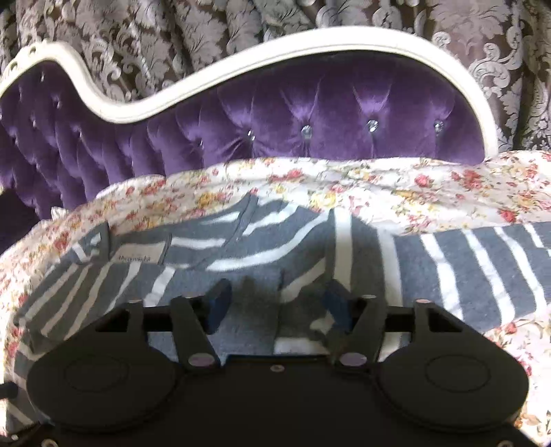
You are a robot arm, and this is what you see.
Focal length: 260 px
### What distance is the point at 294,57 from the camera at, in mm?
319 millimeters

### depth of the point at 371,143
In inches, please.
13.1 inches

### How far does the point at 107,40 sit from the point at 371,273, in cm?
64.8 centimeters

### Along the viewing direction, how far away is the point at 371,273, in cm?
16.5 centimeters

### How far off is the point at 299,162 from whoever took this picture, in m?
0.354 meters

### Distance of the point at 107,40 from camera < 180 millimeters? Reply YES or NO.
NO

